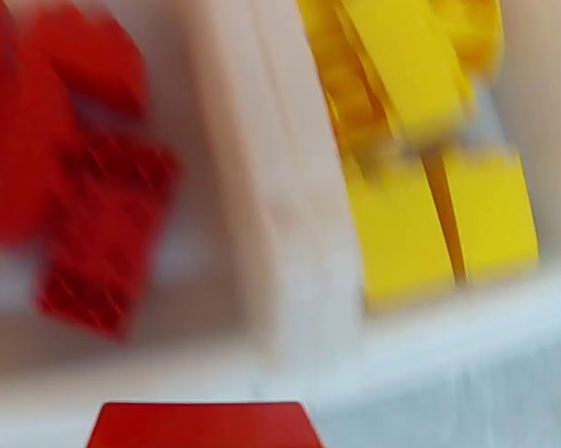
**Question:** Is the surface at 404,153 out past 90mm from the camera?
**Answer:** yes

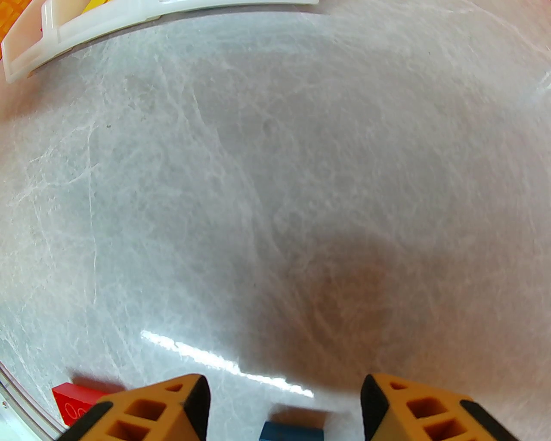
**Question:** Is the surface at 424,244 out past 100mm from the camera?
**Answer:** yes

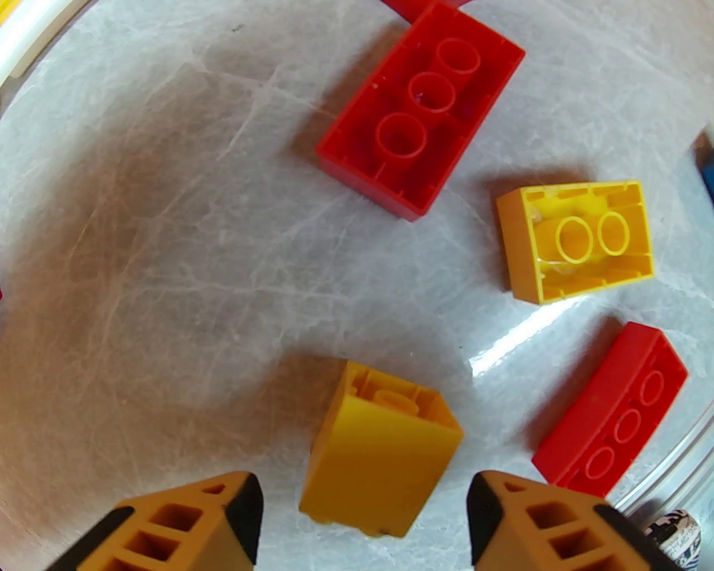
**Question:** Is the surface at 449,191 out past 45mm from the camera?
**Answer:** yes

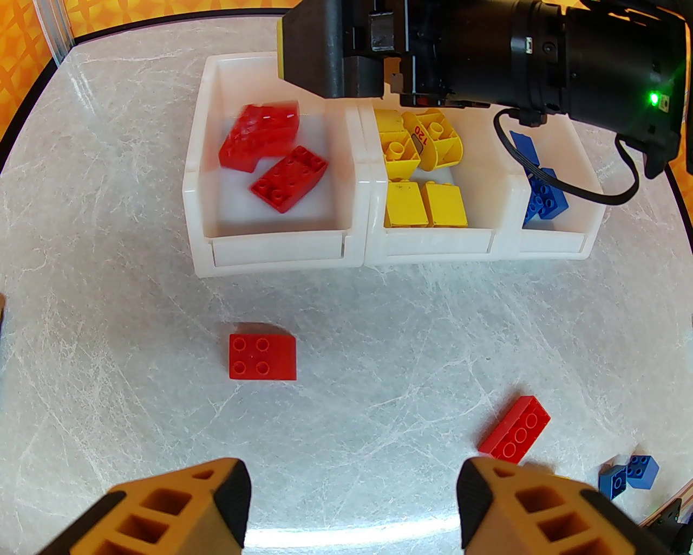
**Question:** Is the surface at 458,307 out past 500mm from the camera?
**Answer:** no

